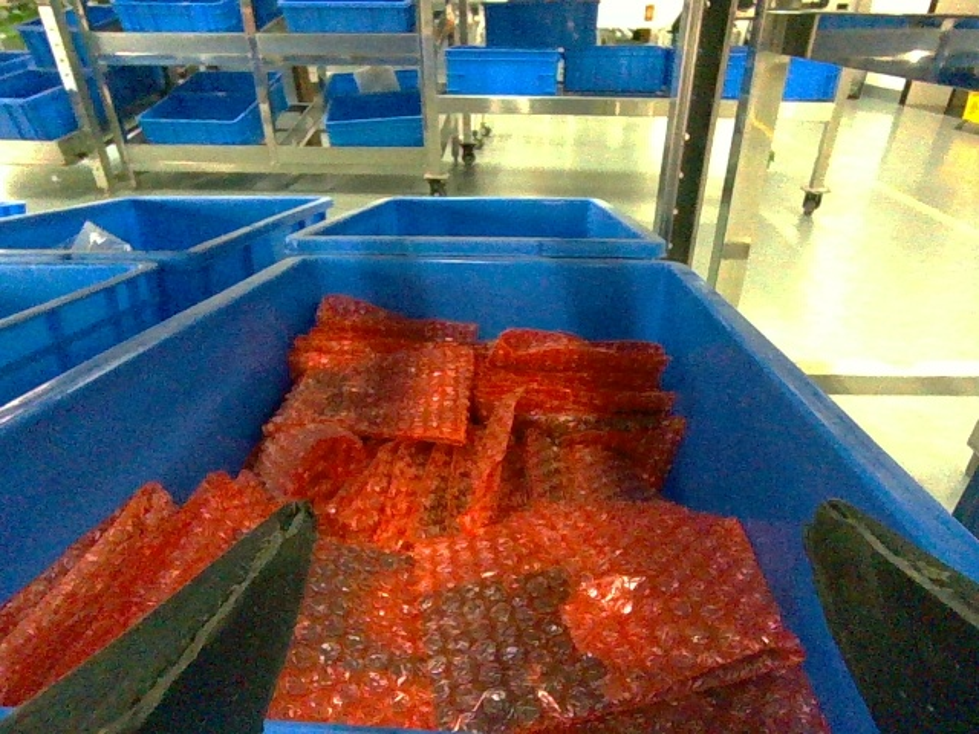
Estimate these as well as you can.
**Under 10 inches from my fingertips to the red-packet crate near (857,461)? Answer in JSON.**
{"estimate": true}

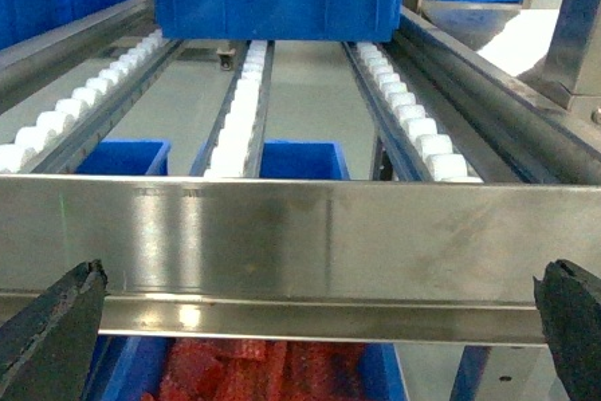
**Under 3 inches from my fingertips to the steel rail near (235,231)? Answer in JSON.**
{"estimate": false}

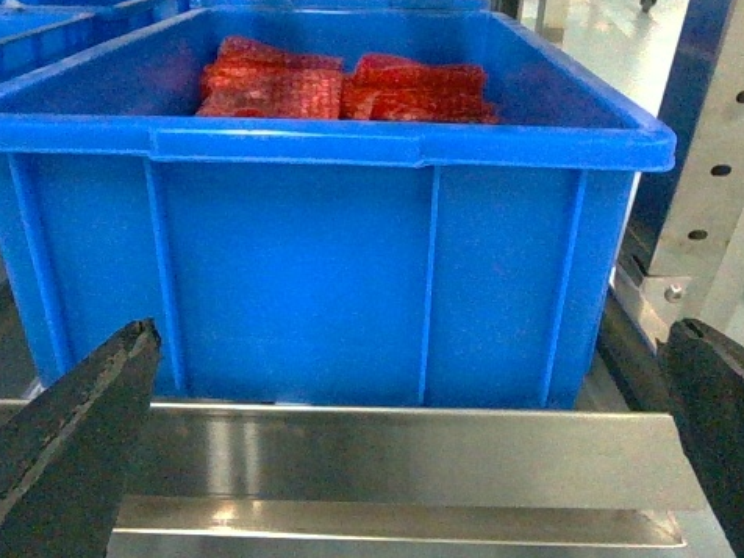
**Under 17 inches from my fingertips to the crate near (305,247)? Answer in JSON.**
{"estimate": true}

